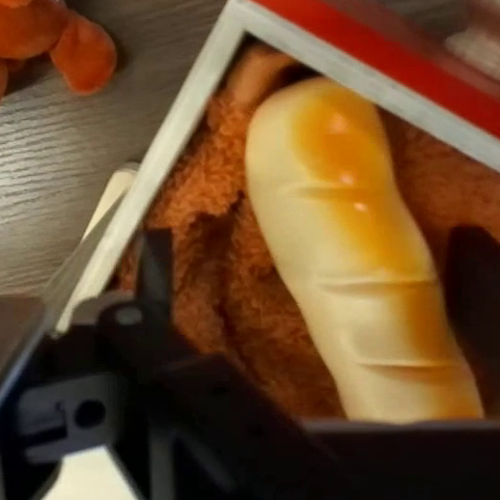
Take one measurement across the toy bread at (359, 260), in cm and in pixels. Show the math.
Physical size ≈ 3.1 cm
Endpoints: (287, 288), (423, 237)
Apparent size = sqrt((423 - 287)^2 + (288 - 237)^2) = 145 px
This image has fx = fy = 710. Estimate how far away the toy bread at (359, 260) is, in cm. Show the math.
Distance from the camera = focal length * physical size / apparent size = 710 * 3.1 / 145 = 15.2 cm
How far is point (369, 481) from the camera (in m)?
0.085
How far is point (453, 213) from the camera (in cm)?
15.8
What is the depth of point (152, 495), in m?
0.104
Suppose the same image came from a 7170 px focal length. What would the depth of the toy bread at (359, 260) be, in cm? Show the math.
Distance from the camera = focal length * physical size / apparent size = 7170 * 3.1 / 145 = 153.3 cm
